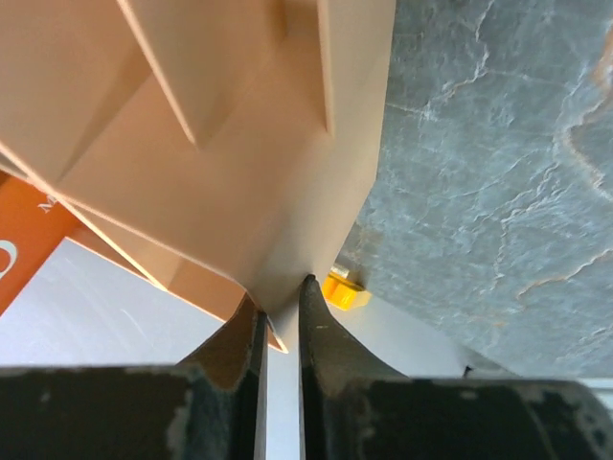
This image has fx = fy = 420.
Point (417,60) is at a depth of 12.9cm.
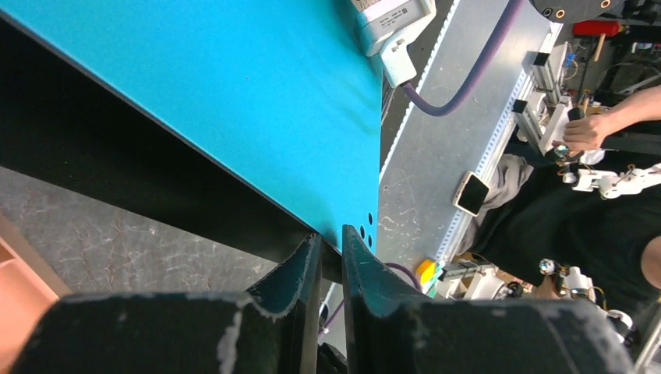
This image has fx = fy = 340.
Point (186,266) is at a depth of 32.5cm.
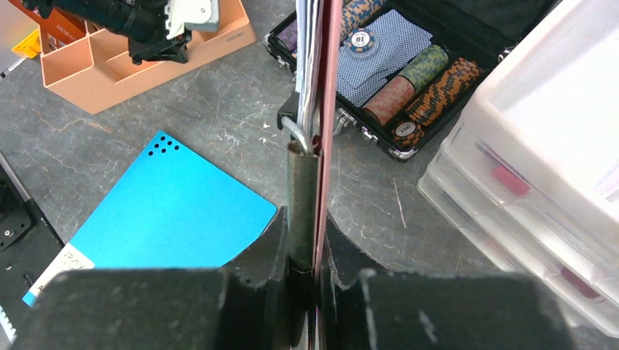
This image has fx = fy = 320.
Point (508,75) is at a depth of 20.5cm.
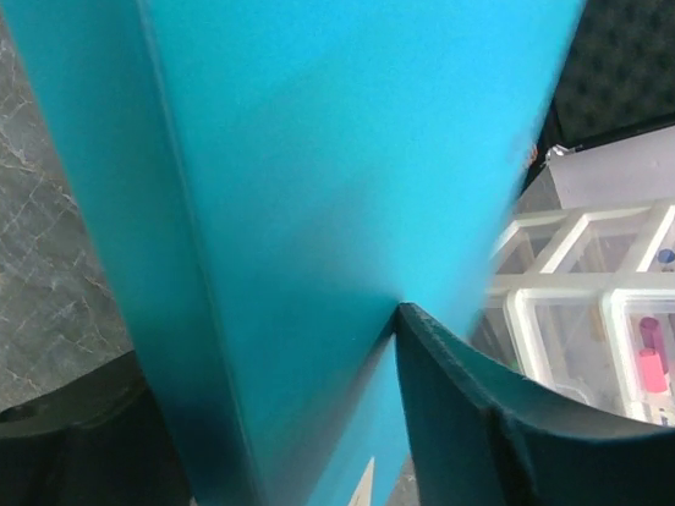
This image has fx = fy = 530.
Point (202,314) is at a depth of 6.9cm.
